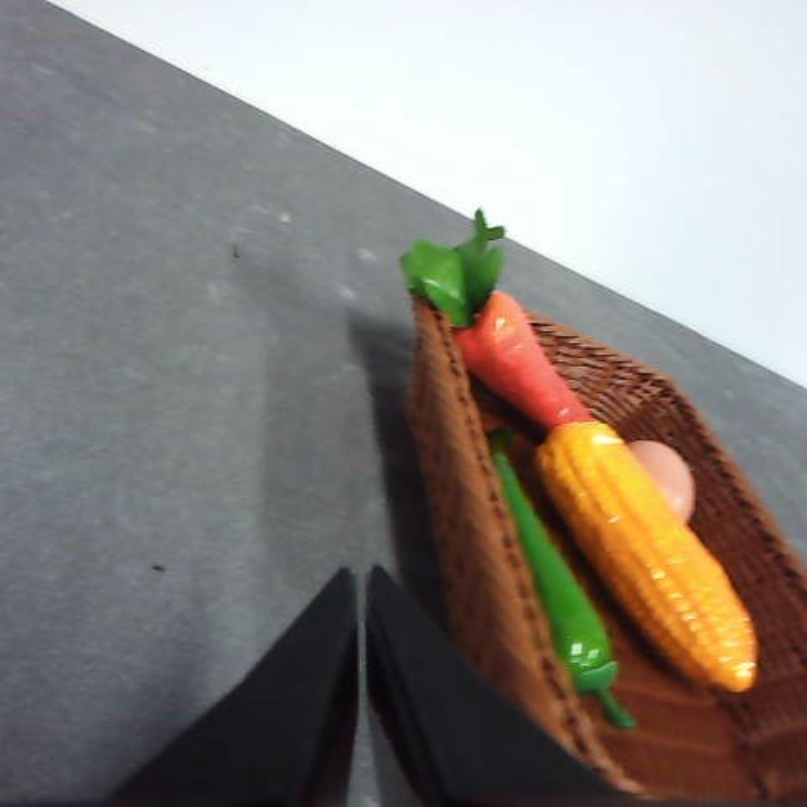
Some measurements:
Of the two objects the bumpy yellow-orange corn and the pinkish egg, the closer one to the fingertips is the bumpy yellow-orange corn.
Comparing the brown wicker basket located at x=804, y=738 with the green pepper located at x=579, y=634, the object farther away from the gripper's fingertips is the brown wicker basket.
Horizontal move in the image needed to bring the pinkish egg to the red-orange carrot: left.
the on-screen vertical direction for getting the red-orange carrot to the bumpy yellow-orange corn is down
